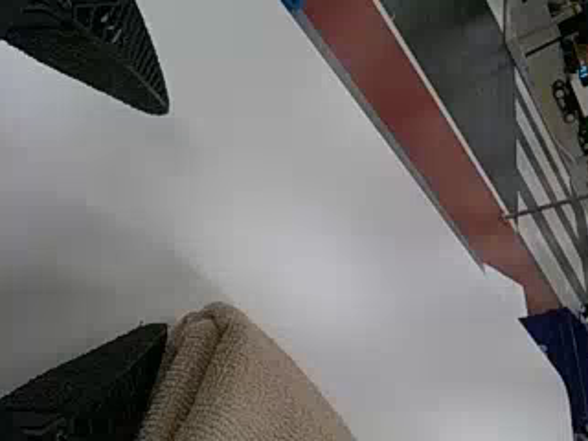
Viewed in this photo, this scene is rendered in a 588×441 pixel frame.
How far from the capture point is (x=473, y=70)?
360.6 centimetres

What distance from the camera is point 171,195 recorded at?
226 millimetres

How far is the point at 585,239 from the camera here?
5.218 metres

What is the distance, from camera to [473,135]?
3081mm

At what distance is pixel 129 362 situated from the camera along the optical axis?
15.6 cm

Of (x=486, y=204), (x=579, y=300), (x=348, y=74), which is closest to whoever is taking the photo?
(x=348, y=74)

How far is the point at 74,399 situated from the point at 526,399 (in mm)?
533

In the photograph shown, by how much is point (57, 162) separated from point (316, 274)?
17.1cm

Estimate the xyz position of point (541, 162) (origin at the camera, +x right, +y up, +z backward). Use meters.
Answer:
(2.973, 0.697, -4.509)

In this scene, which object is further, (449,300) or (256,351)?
(449,300)

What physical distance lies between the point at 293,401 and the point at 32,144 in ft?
0.534

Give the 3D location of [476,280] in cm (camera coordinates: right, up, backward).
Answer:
(22.3, -7.3, -46.7)

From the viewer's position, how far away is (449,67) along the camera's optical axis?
3.153 metres

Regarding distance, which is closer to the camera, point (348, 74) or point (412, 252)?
point (412, 252)

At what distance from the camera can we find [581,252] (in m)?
4.844

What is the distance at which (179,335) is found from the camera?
188 millimetres

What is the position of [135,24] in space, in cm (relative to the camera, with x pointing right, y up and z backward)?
(-5.9, 7.3, -15.3)

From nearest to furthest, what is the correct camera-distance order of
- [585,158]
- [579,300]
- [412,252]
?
[412,252] → [579,300] → [585,158]

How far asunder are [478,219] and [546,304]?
4.363 ft

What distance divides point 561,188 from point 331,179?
5.710 meters

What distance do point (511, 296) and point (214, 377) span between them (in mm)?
2502

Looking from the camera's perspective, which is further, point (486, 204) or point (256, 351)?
point (486, 204)

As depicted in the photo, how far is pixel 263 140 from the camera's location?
0.285m
